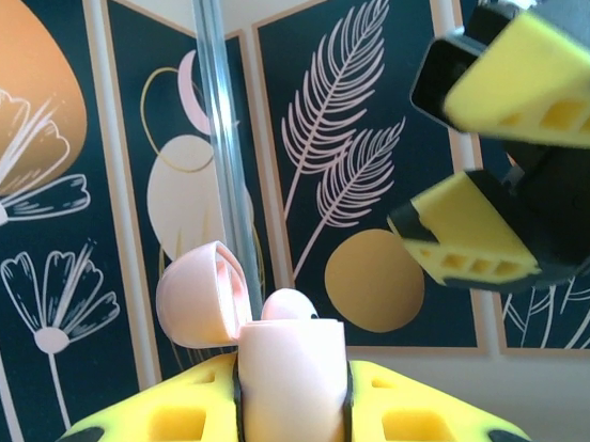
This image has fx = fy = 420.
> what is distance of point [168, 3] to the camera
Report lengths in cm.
Around 76.4 cm
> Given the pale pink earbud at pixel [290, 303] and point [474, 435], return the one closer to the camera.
Point [474, 435]
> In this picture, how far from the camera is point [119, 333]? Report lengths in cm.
Around 57.9 cm
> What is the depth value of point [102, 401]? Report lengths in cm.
Around 54.1 cm
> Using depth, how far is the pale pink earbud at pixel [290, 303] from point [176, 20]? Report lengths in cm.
Around 81.5 cm
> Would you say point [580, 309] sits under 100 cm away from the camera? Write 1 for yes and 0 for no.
1
